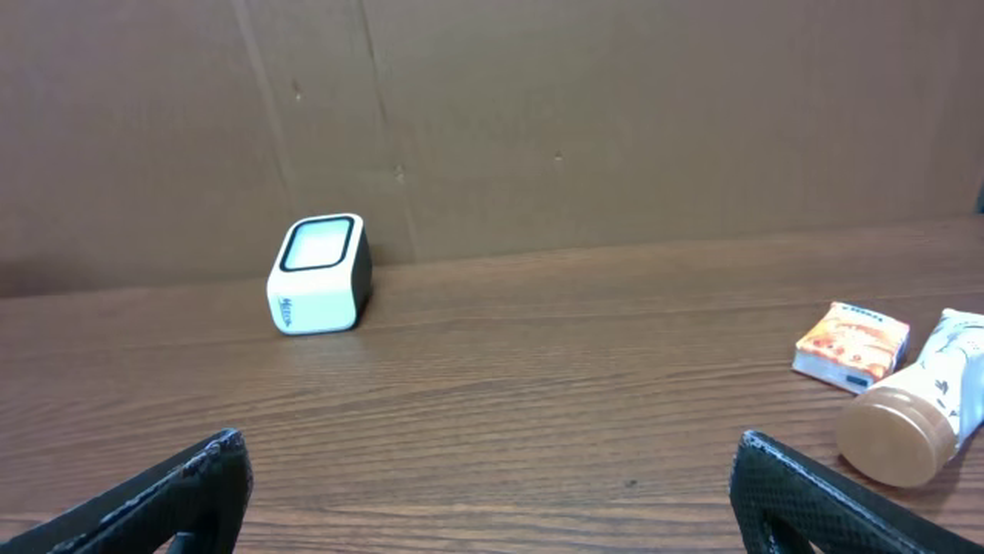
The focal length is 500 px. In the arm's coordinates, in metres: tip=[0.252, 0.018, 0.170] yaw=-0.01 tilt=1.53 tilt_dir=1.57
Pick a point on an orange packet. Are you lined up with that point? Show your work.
Orange packet: pixel (849, 342)
Going straight down, the gripper lands: below the picture
Gap right in the picture ≈ 0.238 m
Gap up in the picture ≈ 0.226 m
Picture right, in the arm's axes = (cos(yaw), sin(yaw)) = (cos(-0.01), sin(-0.01)) = (1.000, -0.010)
Picture up, in the arm's axes = (-sin(yaw), cos(yaw)) = (0.010, 1.000)
Move = gap right × picture right + gap up × picture up = 0.238 × (1.000, -0.010) + 0.226 × (0.010, 1.000) = (0.240, 0.224) m
Target = tip + move = (0.252, 0.018) + (0.240, 0.224) = (0.492, 0.242) m
Length of the move = √(0.240² + 0.224²) = 0.328 m
Lined up (within 0.02 m)? 0.328 ≥ 0.02, so no
